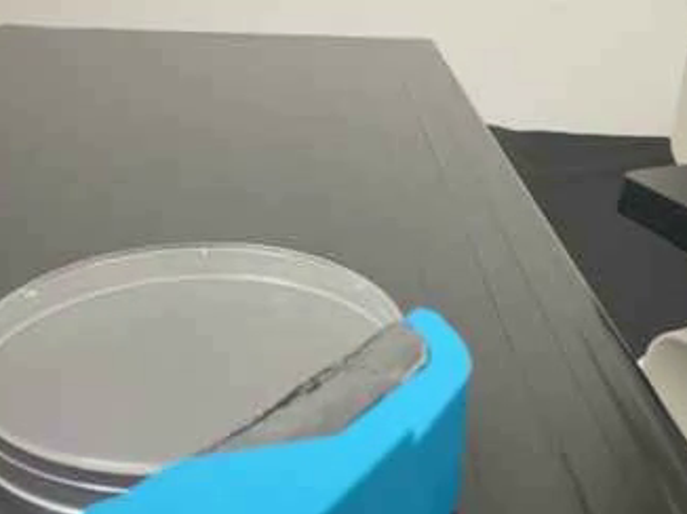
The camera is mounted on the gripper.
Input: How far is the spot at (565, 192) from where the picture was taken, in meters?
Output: 0.485 m.
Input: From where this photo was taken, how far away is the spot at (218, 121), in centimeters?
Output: 29.9 cm.
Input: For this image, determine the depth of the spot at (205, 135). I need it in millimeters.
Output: 288 mm.
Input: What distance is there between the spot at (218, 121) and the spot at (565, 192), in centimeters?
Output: 24.5 cm.
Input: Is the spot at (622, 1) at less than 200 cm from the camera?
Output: Yes.
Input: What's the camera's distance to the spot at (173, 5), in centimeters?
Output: 70.3 cm.
